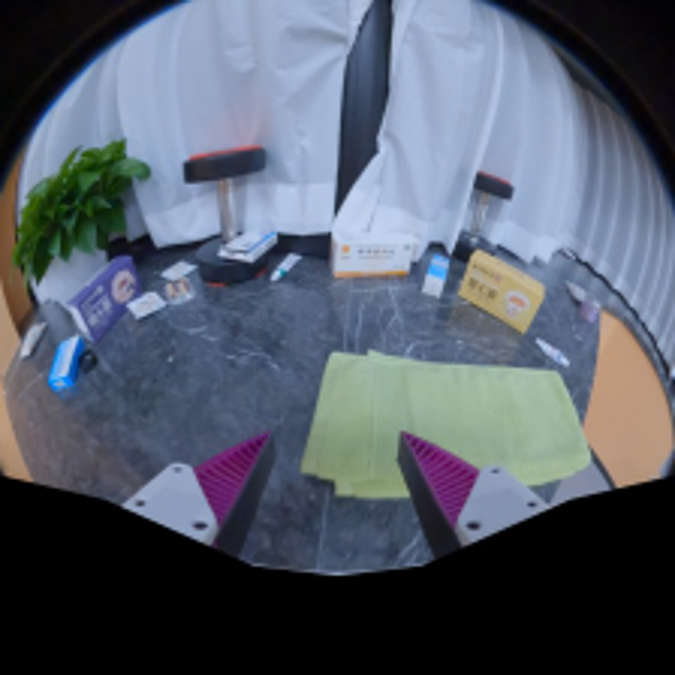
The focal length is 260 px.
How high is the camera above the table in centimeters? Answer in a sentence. The camera is 27.4 cm above the table.
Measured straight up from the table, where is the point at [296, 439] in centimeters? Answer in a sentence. Measured up from the table, the point at [296, 439] is at 0.0 cm.
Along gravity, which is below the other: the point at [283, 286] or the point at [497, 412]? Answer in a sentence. Of the point at [283, 286] and the point at [497, 412], the point at [283, 286] is lower.
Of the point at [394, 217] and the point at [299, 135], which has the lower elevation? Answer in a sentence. Of the point at [394, 217] and the point at [299, 135], the point at [394, 217] is lower.
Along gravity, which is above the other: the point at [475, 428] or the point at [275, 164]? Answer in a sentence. Of the point at [475, 428] and the point at [275, 164], the point at [275, 164] is higher.
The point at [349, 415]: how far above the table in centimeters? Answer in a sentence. Measured up from the table, the point at [349, 415] is at 2.2 cm.
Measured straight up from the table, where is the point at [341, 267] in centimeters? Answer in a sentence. Relative to the table, the height of the point at [341, 267] is 2.3 cm.
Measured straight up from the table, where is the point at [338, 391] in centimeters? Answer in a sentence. The point at [338, 391] is 2.0 cm above the table.
